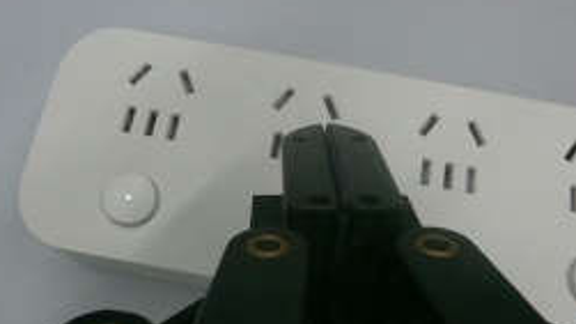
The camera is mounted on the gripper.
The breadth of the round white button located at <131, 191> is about 14 millimeters.
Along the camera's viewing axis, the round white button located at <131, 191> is 133 millimeters out.
